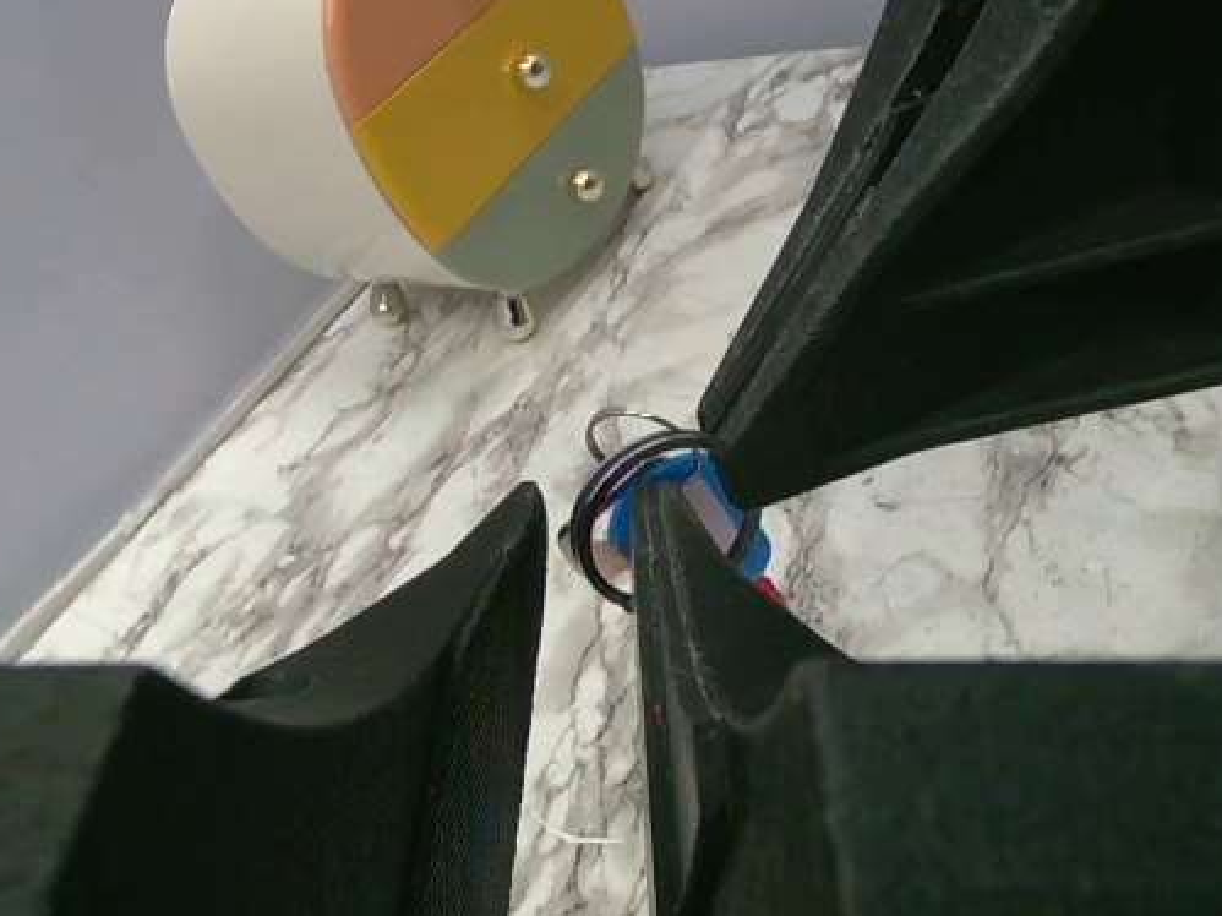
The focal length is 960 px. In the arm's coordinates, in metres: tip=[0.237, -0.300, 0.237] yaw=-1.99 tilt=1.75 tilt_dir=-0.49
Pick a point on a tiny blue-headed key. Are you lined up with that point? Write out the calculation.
Tiny blue-headed key: at (694, 471)
Going straight down, the gripper lands at: (589, 504)
Error right in the picture ≈ 0.018 m
Error up in the picture ≈ -0.001 m
Picture right, in the arm's axes = (cos(yaw), sin(yaw)) = (cos(-1.99), sin(-1.99)) = (-0.407, -0.913)
Picture up, in the arm's axes = (-sin(yaw), cos(yaw)) = (0.913, -0.407)
Move = error right · picture right + error up · picture up = 0.018 · (-0.407, -0.913) + (-0.001) · (0.913, -0.407) = (-0.008, -0.016) m
Goal = tip + move = (0.237, -0.300) + (-0.008, -0.016) = (0.229, -0.316) m
Length of the move = √((-0.008)² + (-0.016)²) = 0.018 m
Lined up (within 0.02 m)? 0.018 < 0.02, so yes
